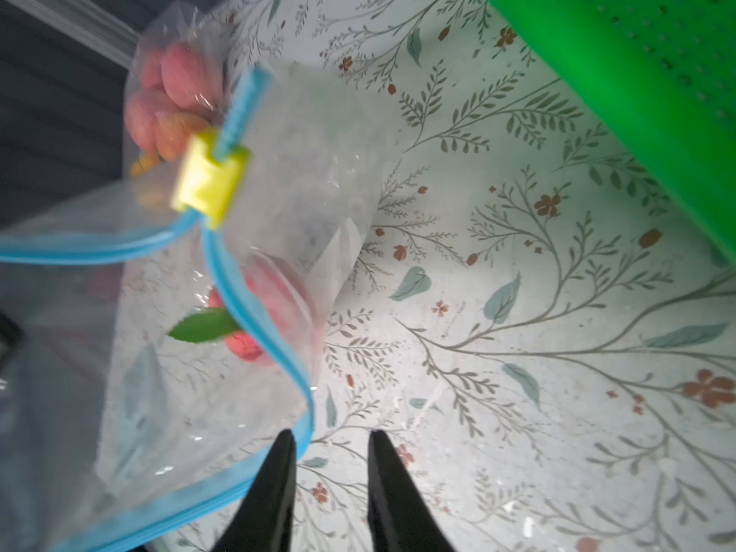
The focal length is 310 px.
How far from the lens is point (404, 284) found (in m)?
0.238

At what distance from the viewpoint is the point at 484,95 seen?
0.724 ft

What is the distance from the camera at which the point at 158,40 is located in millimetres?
347

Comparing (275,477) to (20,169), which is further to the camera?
(20,169)

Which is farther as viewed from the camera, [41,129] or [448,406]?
[41,129]

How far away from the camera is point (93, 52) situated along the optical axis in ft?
1.621

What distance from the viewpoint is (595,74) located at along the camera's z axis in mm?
109

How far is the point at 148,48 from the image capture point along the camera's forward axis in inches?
13.79

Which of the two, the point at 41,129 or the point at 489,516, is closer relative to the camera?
the point at 489,516

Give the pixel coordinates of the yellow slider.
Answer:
[210, 179]

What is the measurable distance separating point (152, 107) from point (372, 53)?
0.274 m

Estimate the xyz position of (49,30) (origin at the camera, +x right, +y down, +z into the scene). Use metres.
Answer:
(-0.521, -0.375, 0.444)

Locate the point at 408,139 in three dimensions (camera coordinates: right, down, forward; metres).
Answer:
(0.030, -0.101, 0.247)

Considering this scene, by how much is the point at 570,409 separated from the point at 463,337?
0.064 m

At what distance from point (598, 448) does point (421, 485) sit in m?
0.105

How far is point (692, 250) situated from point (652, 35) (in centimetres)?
10.7

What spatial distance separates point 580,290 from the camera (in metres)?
0.185

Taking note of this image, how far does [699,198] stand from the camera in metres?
0.097
